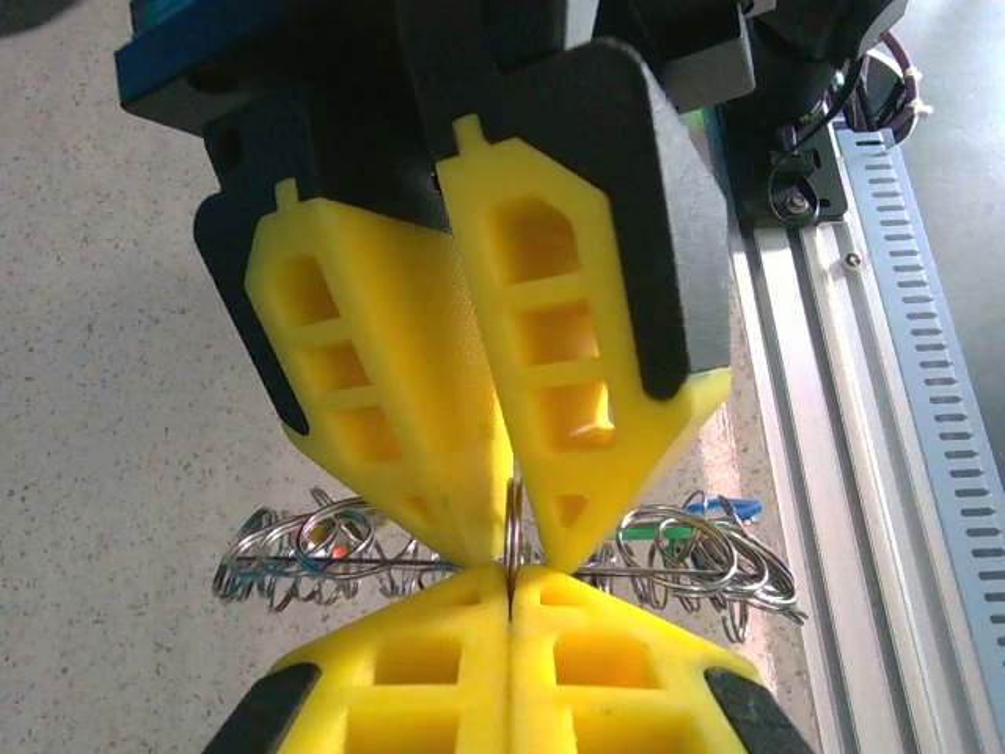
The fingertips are 256 mm off the tabletop.
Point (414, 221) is 271 mm above the tabletop.
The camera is 355 mm above the tabletop.
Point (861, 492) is 0 mm above the tabletop.
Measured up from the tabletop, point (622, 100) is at 305 mm.
